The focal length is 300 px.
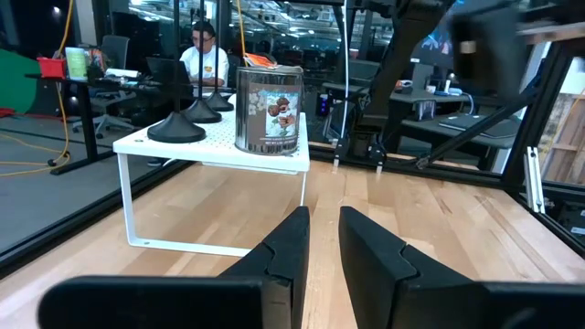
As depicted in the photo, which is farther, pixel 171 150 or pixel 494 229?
pixel 494 229

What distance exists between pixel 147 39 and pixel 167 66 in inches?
54.11

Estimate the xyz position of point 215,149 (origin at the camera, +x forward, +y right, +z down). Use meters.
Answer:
(0.337, -0.091, -0.021)

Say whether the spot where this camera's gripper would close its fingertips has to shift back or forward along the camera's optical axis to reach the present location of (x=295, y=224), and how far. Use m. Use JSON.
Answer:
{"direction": "back", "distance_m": 0.022}

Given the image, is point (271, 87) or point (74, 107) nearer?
point (271, 87)

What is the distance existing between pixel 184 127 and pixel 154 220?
15.8 centimetres

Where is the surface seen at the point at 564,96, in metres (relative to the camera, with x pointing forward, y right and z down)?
(2.515, 2.314, -0.611)

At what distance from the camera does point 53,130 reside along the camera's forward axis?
339.1 centimetres

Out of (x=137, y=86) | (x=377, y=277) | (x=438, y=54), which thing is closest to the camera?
(x=377, y=277)

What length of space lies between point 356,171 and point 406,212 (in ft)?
0.657

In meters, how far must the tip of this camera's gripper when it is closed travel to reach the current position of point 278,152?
0.236

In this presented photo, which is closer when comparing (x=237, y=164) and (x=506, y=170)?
(x=237, y=164)

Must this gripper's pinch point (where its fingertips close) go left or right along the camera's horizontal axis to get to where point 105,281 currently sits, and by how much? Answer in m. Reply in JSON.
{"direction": "left", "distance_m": 0.033}

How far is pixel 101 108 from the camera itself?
2736mm

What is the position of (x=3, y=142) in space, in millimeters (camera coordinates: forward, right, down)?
(2917, -2904, -252)

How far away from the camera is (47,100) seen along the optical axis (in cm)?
352.7

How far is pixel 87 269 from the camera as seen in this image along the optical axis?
0.323 m

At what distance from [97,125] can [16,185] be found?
0.969 m

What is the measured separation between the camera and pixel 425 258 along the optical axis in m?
0.067

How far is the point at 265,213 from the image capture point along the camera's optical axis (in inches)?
18.87

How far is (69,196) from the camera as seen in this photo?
2072 millimetres

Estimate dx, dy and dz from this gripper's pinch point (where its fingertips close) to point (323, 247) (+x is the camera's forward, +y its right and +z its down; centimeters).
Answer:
(29.7, 2.8, 9.1)

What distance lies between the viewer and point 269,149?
337 mm

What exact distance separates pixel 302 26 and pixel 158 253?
124.03 inches

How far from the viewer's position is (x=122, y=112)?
2.778m

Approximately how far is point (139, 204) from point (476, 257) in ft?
1.691

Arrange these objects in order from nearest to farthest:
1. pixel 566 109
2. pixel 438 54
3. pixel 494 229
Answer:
pixel 494 229, pixel 438 54, pixel 566 109
